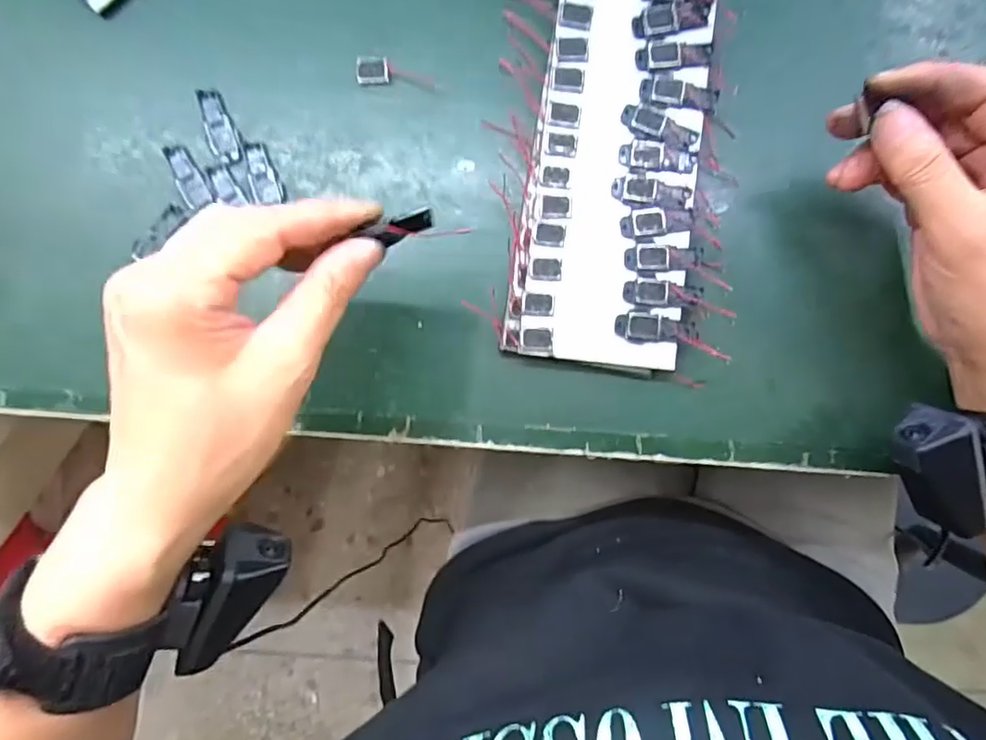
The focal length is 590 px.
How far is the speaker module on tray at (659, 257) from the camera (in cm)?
30.1
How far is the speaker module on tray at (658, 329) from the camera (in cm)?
30.1
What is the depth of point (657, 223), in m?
0.299
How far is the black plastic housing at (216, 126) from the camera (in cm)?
31.2
